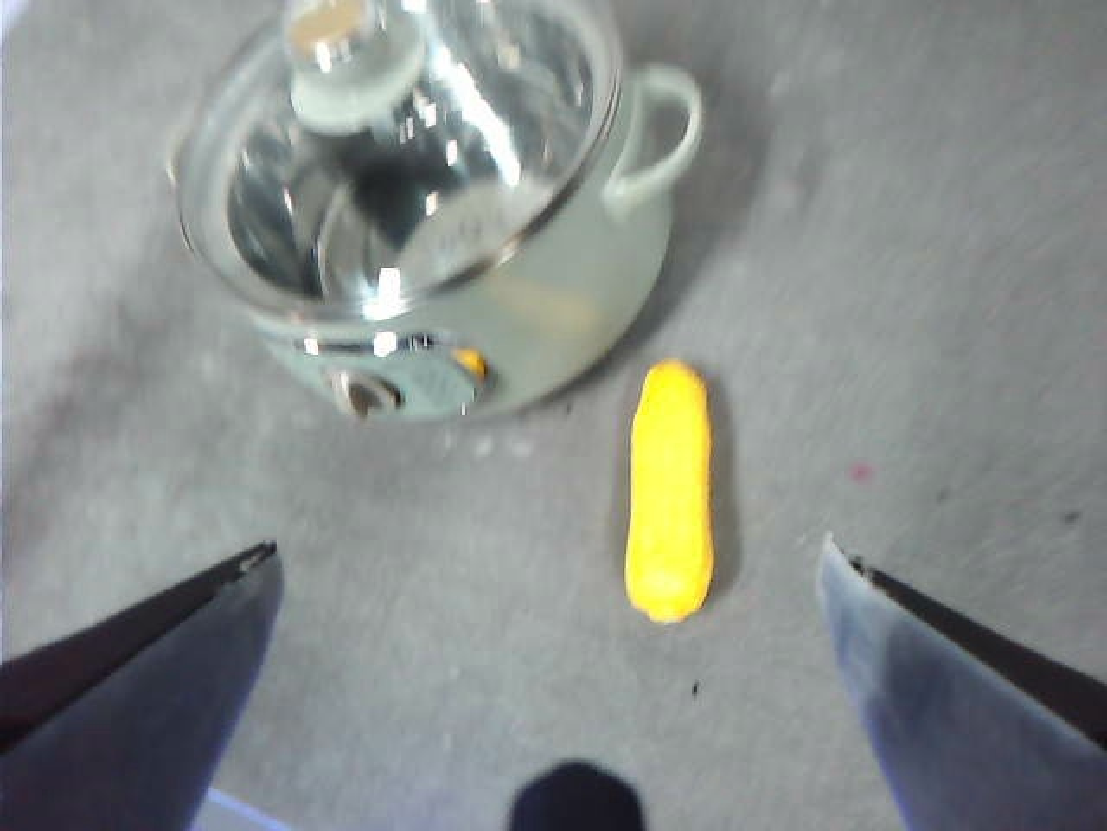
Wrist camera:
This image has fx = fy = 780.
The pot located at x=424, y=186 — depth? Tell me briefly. Around 50 cm.
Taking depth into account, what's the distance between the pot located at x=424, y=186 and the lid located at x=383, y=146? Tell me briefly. Around 3 cm.
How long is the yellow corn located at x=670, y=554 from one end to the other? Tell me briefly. 13 cm or so.
